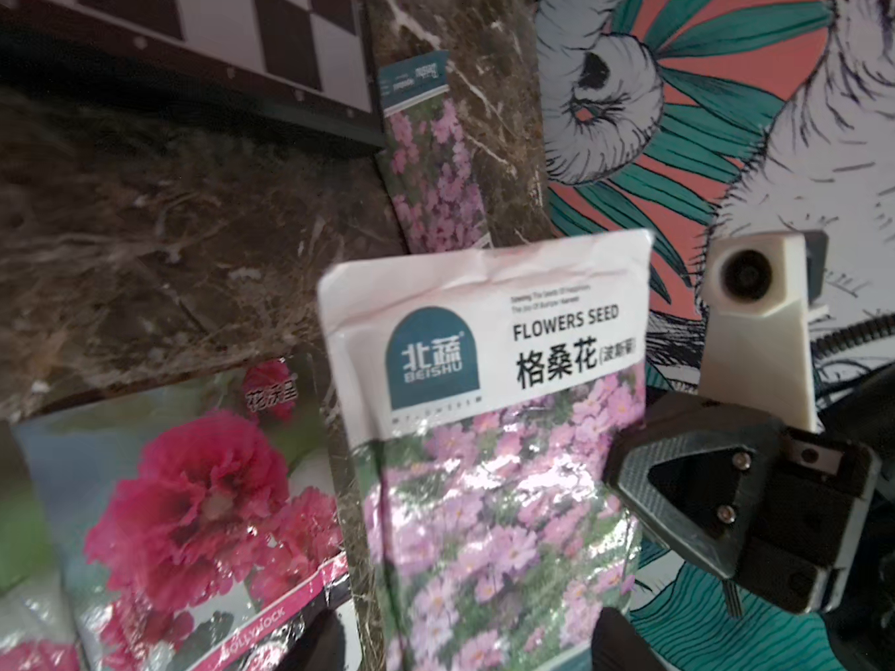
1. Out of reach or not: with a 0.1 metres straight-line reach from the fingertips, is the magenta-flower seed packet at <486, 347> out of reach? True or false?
False.
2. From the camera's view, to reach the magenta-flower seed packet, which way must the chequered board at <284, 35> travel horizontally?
Right.
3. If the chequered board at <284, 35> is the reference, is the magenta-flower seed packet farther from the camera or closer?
Closer.
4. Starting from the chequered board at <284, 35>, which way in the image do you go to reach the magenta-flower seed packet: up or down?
Down.
